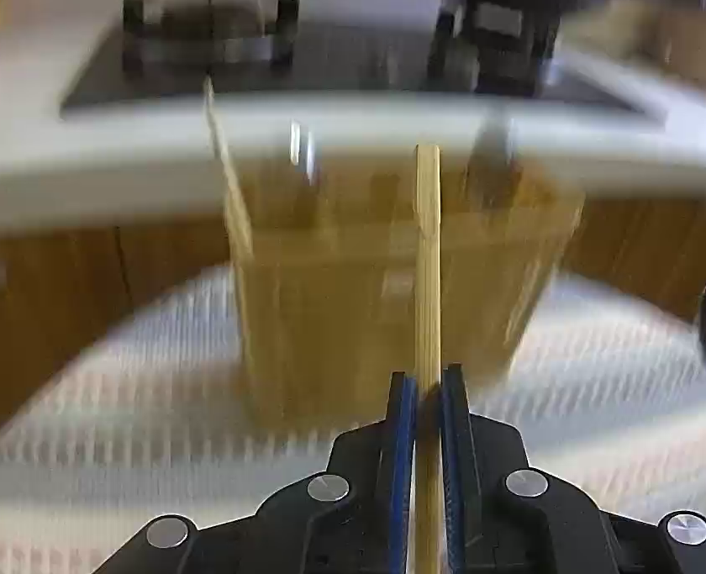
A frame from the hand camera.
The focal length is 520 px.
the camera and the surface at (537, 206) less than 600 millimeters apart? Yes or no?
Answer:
Yes
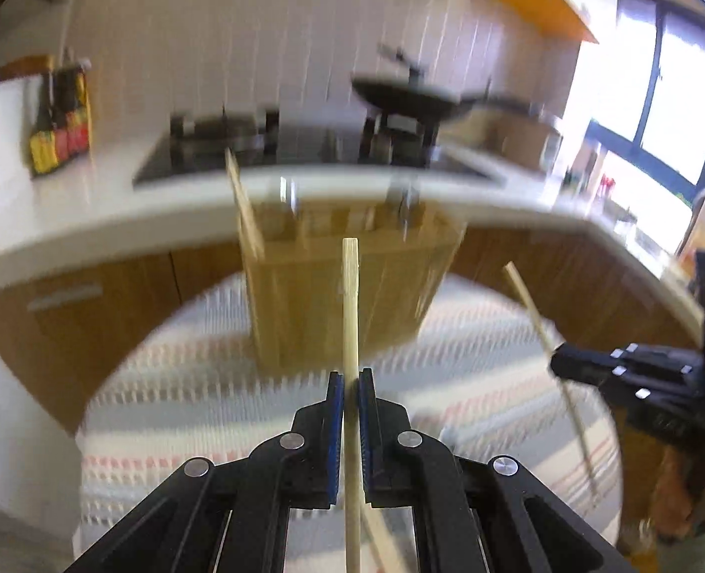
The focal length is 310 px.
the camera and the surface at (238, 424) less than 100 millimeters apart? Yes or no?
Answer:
No
